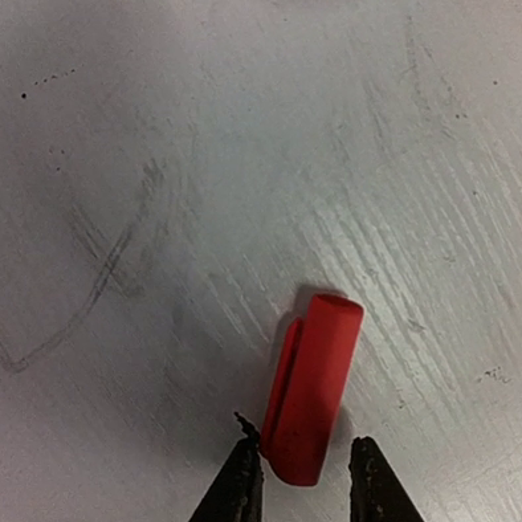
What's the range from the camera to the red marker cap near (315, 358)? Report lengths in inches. Close to 3.6 inches.
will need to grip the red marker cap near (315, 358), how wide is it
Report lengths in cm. That'd be about 1.5 centimeters.
